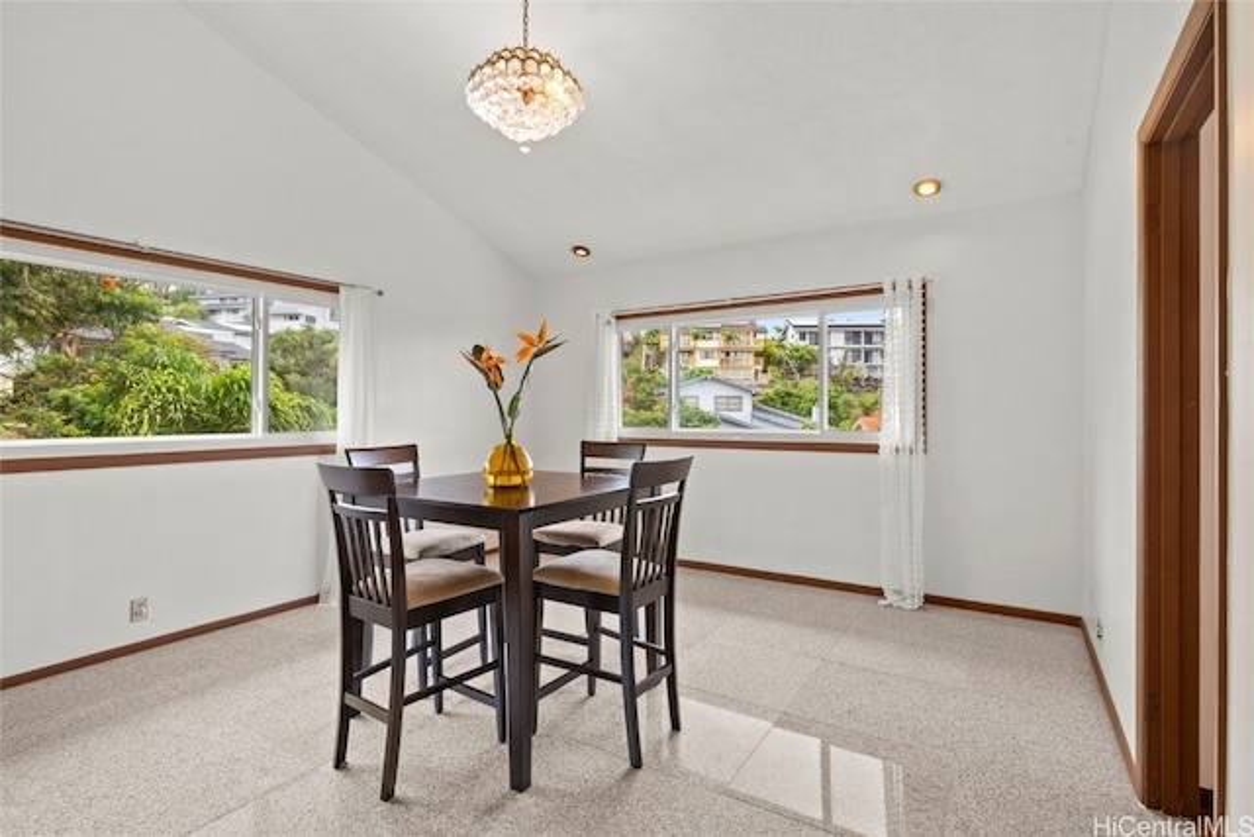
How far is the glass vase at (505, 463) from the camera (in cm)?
246.7
